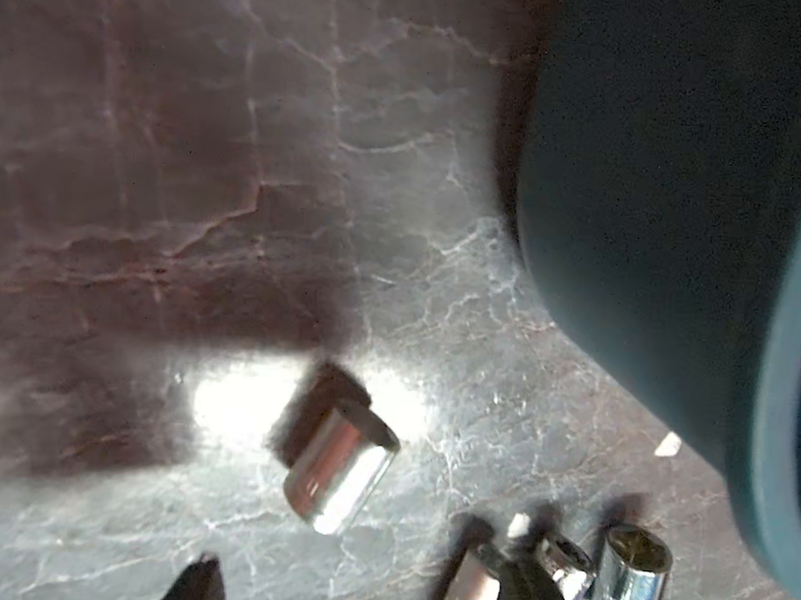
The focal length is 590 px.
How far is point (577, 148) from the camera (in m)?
0.092
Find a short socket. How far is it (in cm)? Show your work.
Location: (346, 457)
Edges: (303, 518), (375, 416)
Span in pixels = √((375 - 303)² + (518 - 416)²) = 125 px
Real span ≈ 2.2 cm
Distance from the camera = focal length · real span / span in pixels = 590 · 2.2 / 125 = 10.4 cm
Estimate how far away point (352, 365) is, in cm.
12.0
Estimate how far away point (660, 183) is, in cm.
7.3
